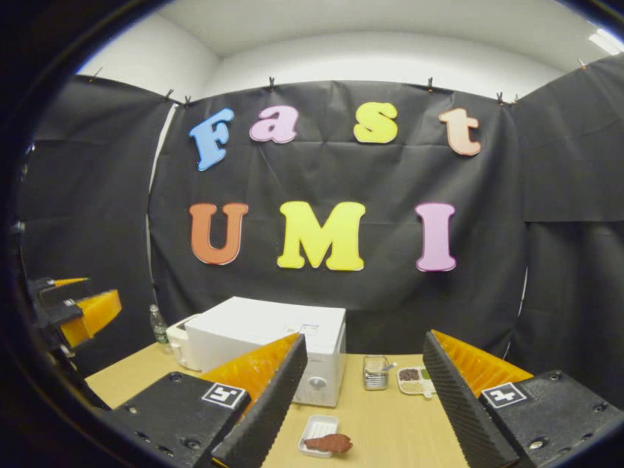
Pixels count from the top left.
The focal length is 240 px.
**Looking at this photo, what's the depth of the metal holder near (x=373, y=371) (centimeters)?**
60.1 cm

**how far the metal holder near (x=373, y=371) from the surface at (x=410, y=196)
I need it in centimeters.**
76.0 cm

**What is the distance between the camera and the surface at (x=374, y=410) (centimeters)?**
46.9 cm

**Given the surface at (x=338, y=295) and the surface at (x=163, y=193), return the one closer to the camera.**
the surface at (x=338, y=295)

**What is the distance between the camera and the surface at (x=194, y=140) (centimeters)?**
107.4 cm

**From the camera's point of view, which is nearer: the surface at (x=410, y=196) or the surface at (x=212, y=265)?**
the surface at (x=410, y=196)

